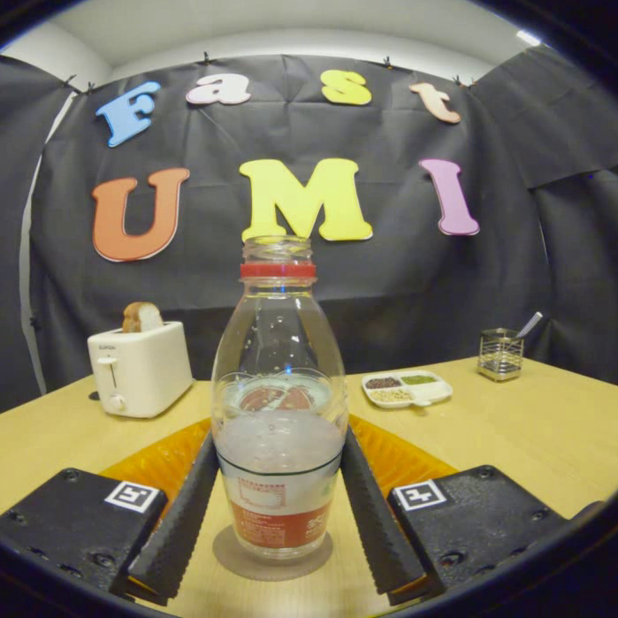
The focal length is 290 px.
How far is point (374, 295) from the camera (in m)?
0.696
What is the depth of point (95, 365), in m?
0.402
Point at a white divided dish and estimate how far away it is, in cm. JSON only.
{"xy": [428, 393], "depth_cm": 42.1}
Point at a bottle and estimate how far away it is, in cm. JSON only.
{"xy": [278, 362], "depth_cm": 10.2}
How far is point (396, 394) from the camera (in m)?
0.446
